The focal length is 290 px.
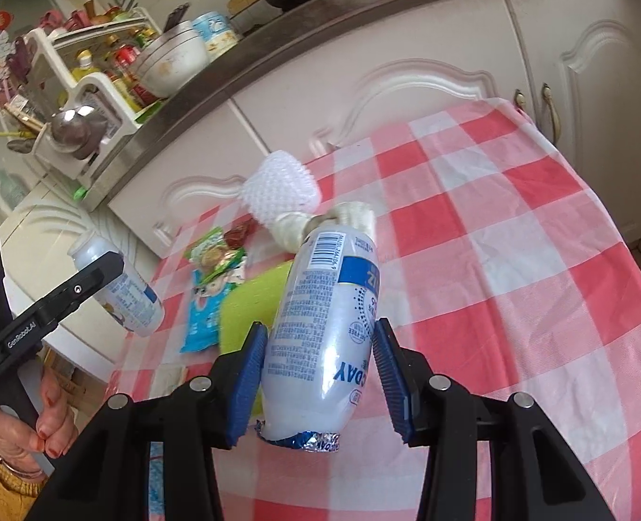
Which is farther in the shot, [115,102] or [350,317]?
[115,102]

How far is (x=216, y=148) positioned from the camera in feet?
1.339

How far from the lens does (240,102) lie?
35.1 centimetres

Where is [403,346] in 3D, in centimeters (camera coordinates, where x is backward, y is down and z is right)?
(-16.5, 5.2, 5.0)

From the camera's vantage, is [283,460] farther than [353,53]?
No

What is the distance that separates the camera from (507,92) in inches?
11.39

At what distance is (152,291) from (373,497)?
0.214 metres

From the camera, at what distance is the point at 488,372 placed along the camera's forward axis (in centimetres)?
12.7

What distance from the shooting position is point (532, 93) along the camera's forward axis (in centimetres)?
27.7

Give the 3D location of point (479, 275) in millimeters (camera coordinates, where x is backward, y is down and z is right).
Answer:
(-165, 10, 101)

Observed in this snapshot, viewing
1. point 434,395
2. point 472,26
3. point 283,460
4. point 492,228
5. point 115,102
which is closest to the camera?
point 434,395

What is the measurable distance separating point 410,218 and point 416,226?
0.038ft

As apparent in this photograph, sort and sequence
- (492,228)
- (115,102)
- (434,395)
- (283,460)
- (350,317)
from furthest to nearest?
1. (115,102)
2. (492,228)
3. (283,460)
4. (350,317)
5. (434,395)

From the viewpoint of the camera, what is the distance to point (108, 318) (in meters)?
0.535

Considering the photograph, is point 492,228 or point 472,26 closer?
point 492,228

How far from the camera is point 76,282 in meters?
0.136

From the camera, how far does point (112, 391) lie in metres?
0.300

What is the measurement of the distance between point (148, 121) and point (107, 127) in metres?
0.126

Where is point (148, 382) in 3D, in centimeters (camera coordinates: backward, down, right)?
(-27.1, 14.2, -19.8)

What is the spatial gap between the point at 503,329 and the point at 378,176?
207 millimetres

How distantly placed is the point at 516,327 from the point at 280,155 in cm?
25.8

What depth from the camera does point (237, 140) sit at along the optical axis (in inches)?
15.63

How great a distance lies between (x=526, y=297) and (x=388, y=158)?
0.222m
